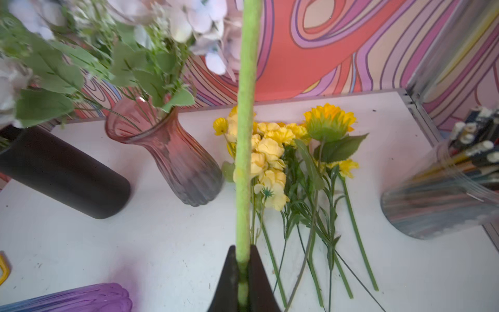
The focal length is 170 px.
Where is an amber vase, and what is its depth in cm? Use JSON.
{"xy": [155, 137], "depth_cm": 22.2}
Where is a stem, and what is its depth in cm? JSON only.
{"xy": [347, 196], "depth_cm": 32.3}
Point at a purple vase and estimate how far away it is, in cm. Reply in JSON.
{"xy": [101, 297], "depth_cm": 26.8}
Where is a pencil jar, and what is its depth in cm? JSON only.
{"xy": [446, 199], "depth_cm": 19.8}
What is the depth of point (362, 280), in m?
0.26
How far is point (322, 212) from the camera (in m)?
0.32
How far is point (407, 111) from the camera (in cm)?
40.5
